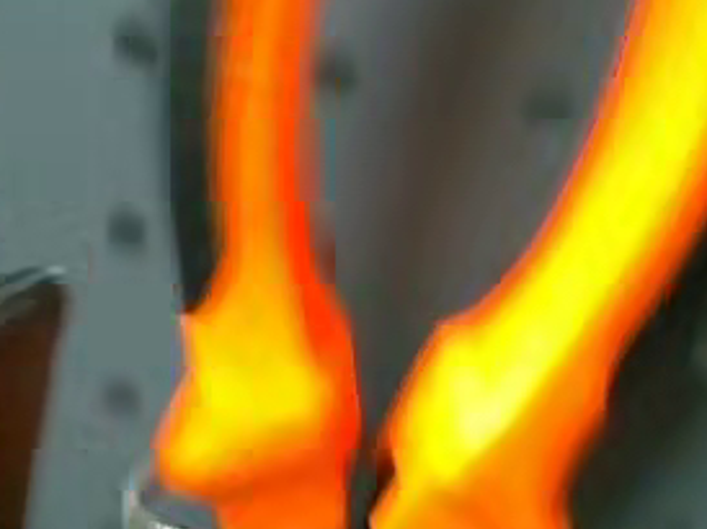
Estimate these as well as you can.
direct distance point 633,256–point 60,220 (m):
0.09
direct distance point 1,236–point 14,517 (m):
0.07
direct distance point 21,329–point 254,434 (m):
0.03
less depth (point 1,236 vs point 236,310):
point 236,310
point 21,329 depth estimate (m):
0.09
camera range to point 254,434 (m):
0.10
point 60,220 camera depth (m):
0.15
